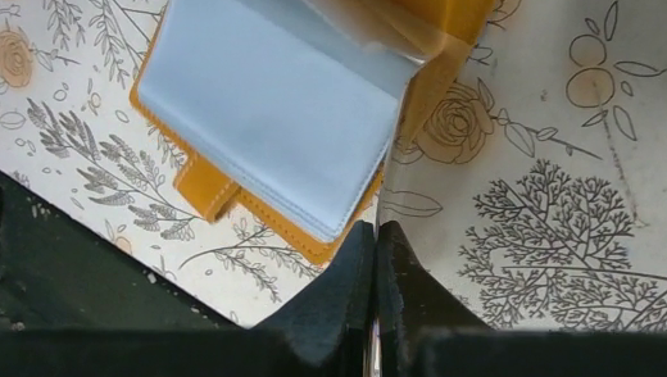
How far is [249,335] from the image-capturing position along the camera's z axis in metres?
0.034

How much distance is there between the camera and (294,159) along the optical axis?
0.619 feet

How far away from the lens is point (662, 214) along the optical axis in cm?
14.5

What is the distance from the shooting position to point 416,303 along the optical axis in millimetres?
88

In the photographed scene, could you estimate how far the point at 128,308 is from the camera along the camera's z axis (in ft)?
0.882

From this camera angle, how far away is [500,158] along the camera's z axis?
0.164 meters

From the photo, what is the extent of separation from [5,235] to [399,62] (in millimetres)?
247

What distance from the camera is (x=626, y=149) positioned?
14.6 cm

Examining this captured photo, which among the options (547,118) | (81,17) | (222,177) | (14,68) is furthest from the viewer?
(14,68)

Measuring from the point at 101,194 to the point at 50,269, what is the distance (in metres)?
0.062

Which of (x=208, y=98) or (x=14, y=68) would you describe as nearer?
(x=208, y=98)

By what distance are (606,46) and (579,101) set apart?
0.016 m

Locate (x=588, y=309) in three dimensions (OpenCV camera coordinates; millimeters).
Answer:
(77, 37, 162)

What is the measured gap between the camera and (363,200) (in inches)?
7.22

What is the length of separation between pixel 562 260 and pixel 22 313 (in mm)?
279

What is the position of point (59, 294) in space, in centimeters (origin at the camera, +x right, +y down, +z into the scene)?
(-13.7, 5.3, 29.3)

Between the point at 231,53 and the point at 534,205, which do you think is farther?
the point at 231,53

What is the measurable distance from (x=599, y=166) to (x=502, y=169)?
0.092ft

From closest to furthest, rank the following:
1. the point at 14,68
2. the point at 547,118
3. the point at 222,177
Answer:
the point at 547,118, the point at 222,177, the point at 14,68

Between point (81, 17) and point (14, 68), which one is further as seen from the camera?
point (14, 68)

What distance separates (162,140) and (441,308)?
0.577 feet

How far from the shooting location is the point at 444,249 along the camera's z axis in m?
0.181

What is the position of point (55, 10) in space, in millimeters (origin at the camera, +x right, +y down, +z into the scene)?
(-120, -77, 247)
